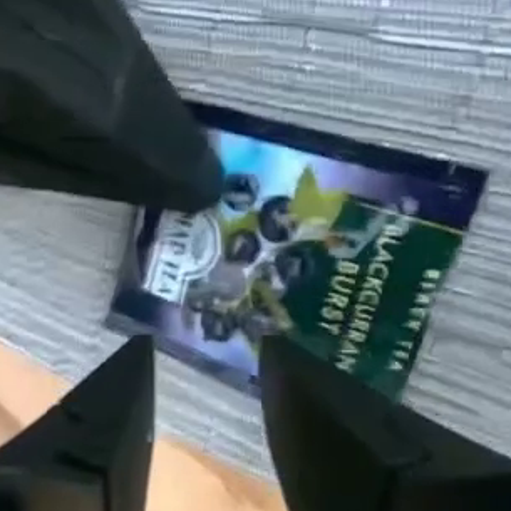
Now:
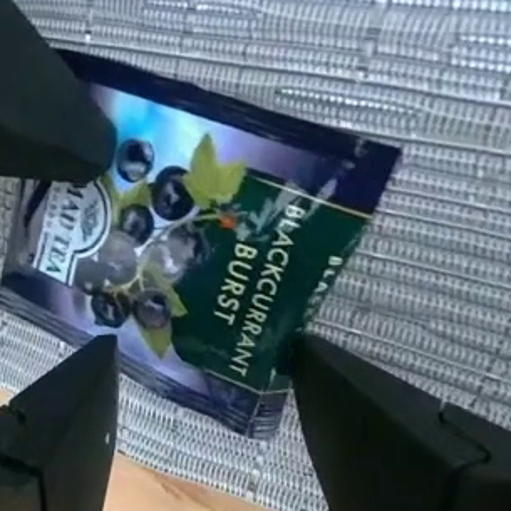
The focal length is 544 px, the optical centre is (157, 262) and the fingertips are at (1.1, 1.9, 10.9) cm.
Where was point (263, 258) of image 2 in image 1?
[365, 273]
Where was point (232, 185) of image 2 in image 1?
[333, 209]
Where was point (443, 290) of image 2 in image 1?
out of view
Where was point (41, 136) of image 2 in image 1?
[169, 171]
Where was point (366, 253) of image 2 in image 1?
[448, 288]
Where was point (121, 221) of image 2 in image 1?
[230, 246]
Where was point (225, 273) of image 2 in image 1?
[329, 288]
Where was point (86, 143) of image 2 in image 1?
[200, 177]
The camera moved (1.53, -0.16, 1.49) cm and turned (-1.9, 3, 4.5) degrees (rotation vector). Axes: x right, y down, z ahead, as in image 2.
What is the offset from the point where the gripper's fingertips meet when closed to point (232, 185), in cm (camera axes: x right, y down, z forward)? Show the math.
In image 1: (333, 209)
Lens distortion: small
Corrected for the turn = (333, 209) rotated by (1.9, -3, -4.5) degrees = (297, 179)
Disparity in x = 297 - 232 = 65 px
Pixels from centre = 297 - 157 = 140 px
Depth = (focal length * move right - pixels from centre * move ahead) / disparity = (544 * 1.53 - 140 * 1.49) / 65 = (832.32 - 208.6) / 65 = 623.72 / 65 = 9.6 cm
Right of the camera = (x - centre x) * depth / focal length = (232 - 157) * 9.6 / 544 = 1.3 cm
Down from the camera = (y - centre y) * depth / focal length = (185 - 262) * 9.6 / 544 = -1.4 cm
From the fingertips = (right, down, depth) - fingertips = (1.3, -1.4, 9.6) - (1.1, 1.9, 10.9) = (0.2, -3.3, -1.3) cm
Between the fingers? no
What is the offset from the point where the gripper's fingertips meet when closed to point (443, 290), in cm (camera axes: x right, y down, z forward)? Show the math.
In image 1: out of view, so can't triangulate
Depth by eye: about 9.2 cm
Right of the camera = (x - centre x) * depth / focal length = (443 - 157) * 9.2 / 544 = 4.8 cm
Down from the camera = (y - centre y) * depth / focal length = (290 - 262) * 9.2 / 544 = 0.5 cm
From the fingertips = (right, down, depth) - fingertips = (4.8, 0.5, 9.2) - (1.1, 1.9, 10.9) = (3.7, -1.4, -1.7) cm
Between the fingers? no
